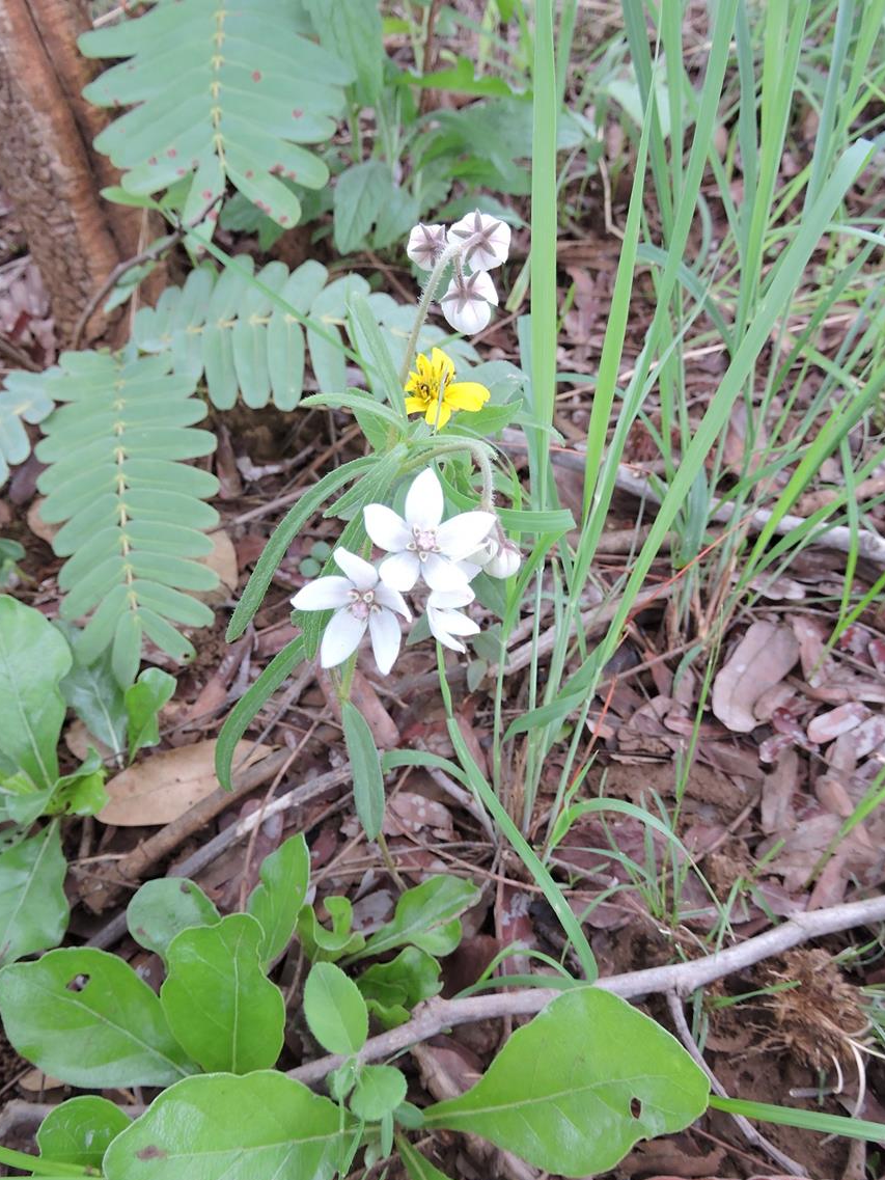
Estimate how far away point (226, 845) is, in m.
0.555
